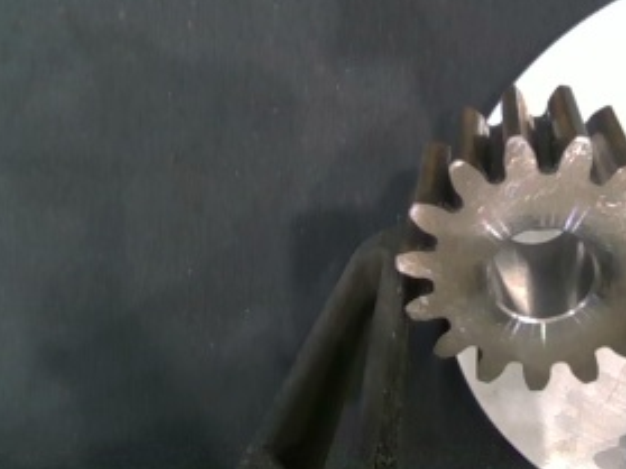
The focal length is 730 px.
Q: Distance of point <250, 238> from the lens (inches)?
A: The depth is 7.3 inches.
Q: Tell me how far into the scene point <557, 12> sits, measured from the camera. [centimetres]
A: The depth is 15.1 centimetres.
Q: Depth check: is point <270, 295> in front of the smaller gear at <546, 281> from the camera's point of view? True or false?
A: False
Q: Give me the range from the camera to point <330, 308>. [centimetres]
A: Its depth is about 10.1 centimetres.
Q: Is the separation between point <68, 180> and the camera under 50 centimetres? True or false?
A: True
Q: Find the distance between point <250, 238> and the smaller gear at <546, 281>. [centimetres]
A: Somewhere around 9.4 centimetres.
